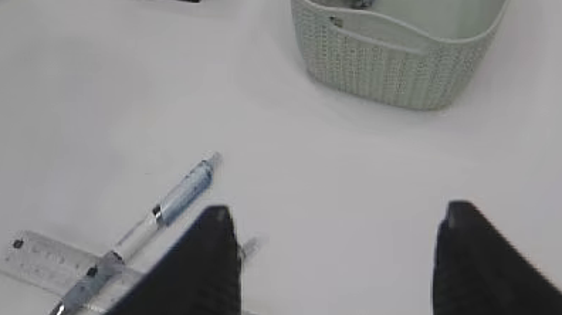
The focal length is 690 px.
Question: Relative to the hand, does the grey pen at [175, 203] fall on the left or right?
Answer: left

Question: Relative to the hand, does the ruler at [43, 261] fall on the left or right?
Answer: left

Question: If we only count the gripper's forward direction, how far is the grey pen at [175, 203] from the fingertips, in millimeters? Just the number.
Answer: 280

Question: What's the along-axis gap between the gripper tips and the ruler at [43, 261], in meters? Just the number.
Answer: 0.239

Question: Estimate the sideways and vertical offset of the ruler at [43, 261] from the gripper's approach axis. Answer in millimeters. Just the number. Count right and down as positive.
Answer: -169, 198

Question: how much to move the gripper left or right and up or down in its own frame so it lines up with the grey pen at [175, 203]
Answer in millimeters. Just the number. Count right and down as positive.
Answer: -98, 187

